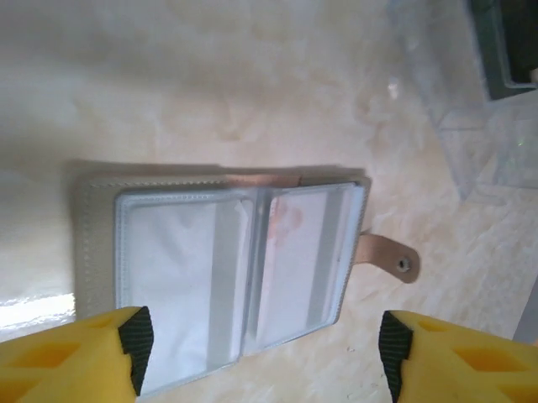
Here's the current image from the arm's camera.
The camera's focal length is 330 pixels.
Tell me the gap between the fingertips and the grey bifold card holder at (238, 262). Measure in centimeters. Answer: From the end effector fingertips to the grey bifold card holder it is 6.3 cm.
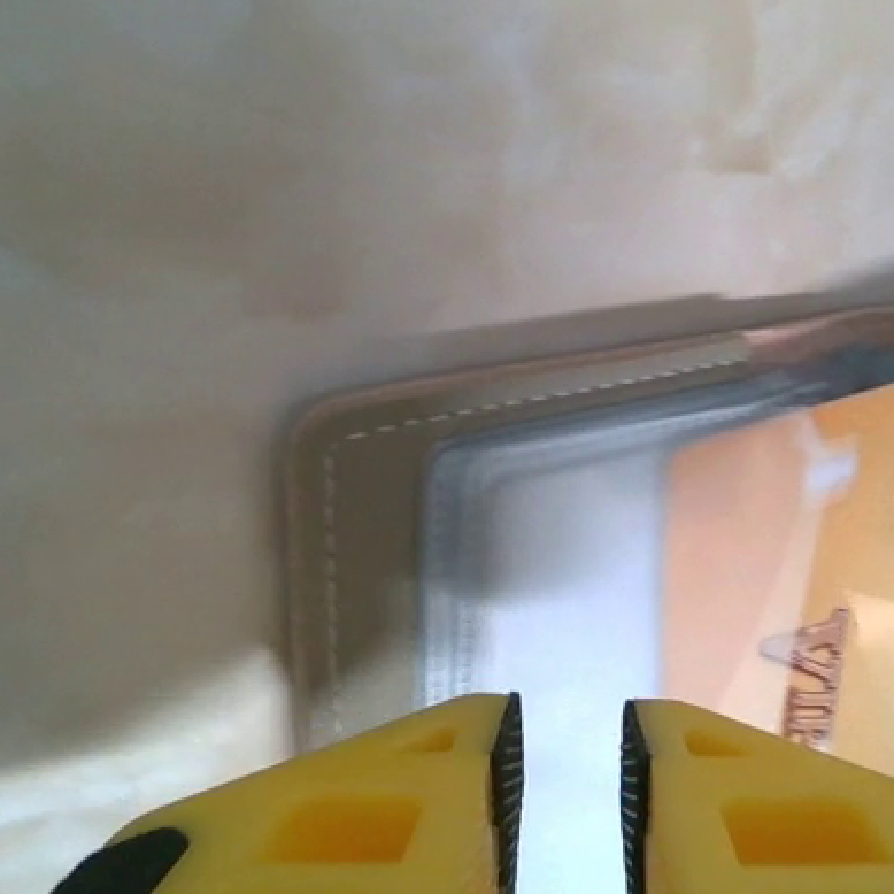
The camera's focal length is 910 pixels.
Tell me the gap between the fingertips and the grey bifold card holder at (435, 495). Measure in centimeters. Answer: From the end effector fingertips to the grey bifold card holder at (435, 495) it is 2.9 cm.
